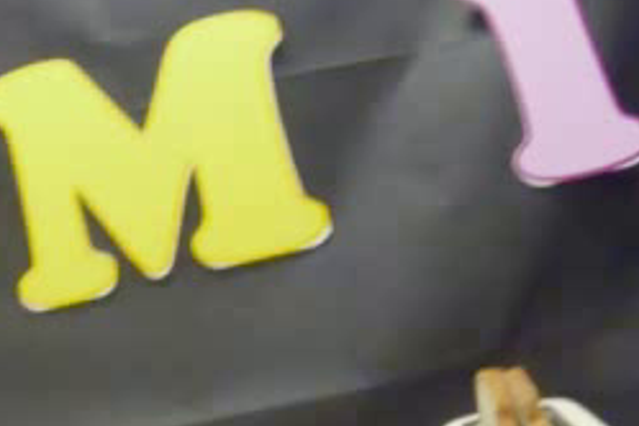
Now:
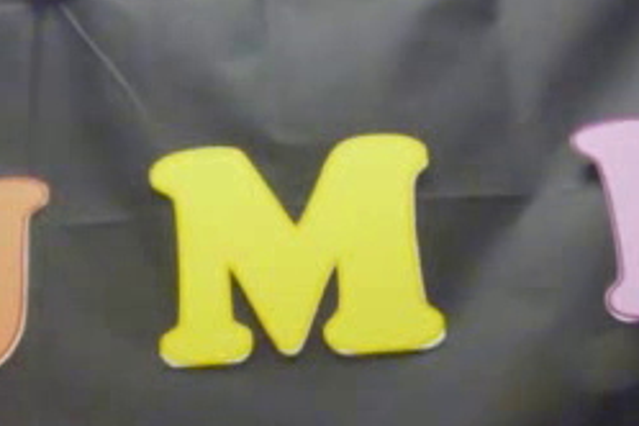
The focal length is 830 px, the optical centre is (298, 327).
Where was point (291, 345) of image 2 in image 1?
[158, 267]
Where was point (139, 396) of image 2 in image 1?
[11, 349]
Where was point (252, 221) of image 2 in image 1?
[94, 136]
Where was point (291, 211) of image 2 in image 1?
[134, 117]
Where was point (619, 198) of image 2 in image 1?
[515, 45]
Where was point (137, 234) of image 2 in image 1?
out of view
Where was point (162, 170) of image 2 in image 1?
out of view
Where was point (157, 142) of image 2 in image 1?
out of view
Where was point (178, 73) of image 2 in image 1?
out of view
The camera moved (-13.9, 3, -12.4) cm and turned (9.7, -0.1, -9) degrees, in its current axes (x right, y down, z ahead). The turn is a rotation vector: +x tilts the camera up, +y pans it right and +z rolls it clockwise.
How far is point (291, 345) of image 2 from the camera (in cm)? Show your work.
Match in image 1: (158, 267)
Lens distortion: too large to triangulate
Estimated depth ≈ 101.6 cm
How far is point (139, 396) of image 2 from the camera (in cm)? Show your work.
Match in image 1: (11, 349)
Lens distortion: too large to triangulate
Estimated depth ≈ 100.1 cm
